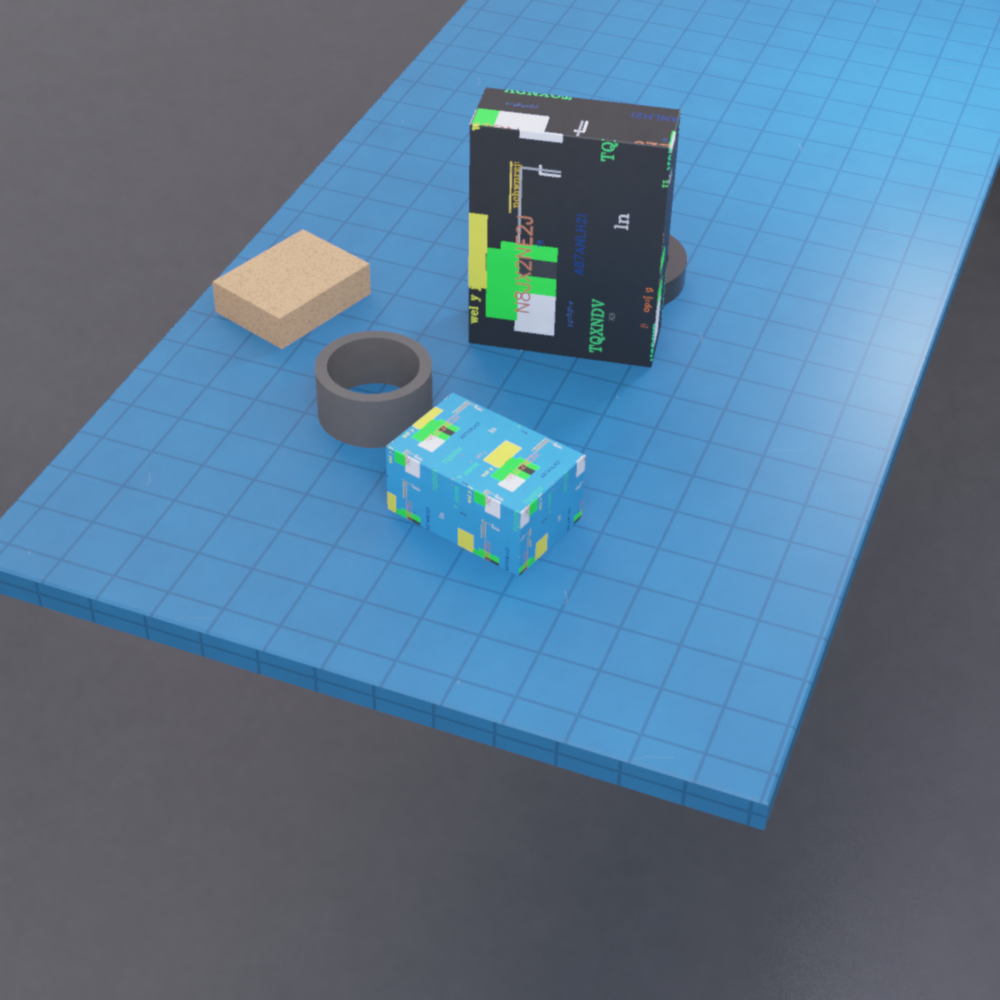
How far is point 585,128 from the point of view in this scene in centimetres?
143.0

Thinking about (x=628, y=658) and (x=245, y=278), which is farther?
(x=245, y=278)

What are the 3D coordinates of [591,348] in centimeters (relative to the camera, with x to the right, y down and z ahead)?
(7.9, -13.0, 155.2)

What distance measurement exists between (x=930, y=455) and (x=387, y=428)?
1421 mm

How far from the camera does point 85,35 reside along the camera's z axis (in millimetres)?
3621

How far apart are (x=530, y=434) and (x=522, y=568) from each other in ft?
0.345

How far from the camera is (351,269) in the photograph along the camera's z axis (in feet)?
5.244

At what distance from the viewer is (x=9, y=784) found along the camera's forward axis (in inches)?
85.89

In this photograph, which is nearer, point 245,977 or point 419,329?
point 419,329

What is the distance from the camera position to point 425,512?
138.3 cm

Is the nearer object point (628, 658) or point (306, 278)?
point (628, 658)

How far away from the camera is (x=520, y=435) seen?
1380 millimetres

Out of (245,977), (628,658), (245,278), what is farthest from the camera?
(245,977)

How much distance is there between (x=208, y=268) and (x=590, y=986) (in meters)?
1.499

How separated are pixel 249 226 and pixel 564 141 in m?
1.761

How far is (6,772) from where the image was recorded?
2195mm

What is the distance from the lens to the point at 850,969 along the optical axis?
200.4cm

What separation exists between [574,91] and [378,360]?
1.774 feet

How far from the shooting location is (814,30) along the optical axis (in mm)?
2028

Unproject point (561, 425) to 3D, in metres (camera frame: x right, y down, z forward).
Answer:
(0.051, -0.062, 1.493)

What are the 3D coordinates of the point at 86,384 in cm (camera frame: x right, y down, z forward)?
(-63.5, -17.7, 277.1)

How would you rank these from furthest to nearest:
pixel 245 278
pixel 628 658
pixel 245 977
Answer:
1. pixel 245 977
2. pixel 245 278
3. pixel 628 658

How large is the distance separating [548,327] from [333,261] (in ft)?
0.687
